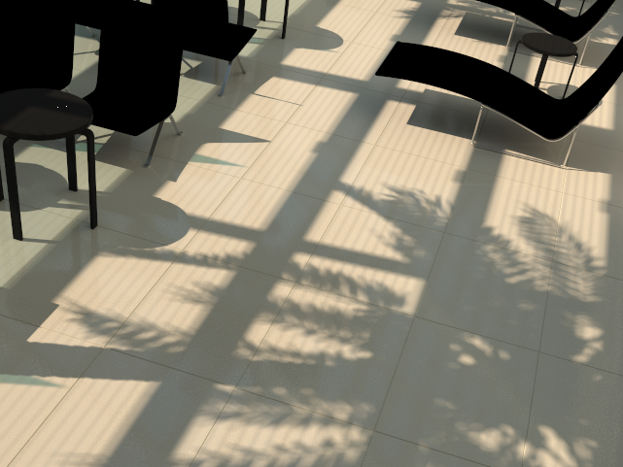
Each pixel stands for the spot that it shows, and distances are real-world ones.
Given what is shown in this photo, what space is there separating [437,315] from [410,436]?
1177 mm

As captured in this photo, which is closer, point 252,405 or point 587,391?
point 252,405

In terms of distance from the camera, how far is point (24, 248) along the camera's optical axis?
18.4ft

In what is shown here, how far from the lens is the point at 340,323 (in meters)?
5.36

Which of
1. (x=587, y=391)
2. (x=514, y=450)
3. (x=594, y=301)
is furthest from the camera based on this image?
(x=594, y=301)

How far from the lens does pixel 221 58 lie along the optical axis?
7.96m

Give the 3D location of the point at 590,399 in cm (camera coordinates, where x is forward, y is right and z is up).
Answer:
(506, 168, -100)

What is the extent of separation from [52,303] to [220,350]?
1093 mm

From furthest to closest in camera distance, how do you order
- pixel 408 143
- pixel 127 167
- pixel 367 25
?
pixel 367 25
pixel 408 143
pixel 127 167

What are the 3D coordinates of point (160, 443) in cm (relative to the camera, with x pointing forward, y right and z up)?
(431, -79, -109)

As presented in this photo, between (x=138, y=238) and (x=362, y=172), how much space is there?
2092 millimetres

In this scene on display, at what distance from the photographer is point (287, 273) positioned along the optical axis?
5757 millimetres

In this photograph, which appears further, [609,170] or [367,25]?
[367,25]

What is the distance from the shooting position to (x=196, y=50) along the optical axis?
7968 mm

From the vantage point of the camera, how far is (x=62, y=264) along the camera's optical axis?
5.52m

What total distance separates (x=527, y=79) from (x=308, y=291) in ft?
15.8

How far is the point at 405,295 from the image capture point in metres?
5.72

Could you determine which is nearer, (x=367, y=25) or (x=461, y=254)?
(x=461, y=254)

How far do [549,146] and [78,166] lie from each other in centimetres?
423

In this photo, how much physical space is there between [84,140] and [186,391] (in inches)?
119

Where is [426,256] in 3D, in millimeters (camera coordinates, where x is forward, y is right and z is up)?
(6153, 826, -175)

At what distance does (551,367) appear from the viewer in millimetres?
5265

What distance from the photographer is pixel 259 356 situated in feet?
16.4
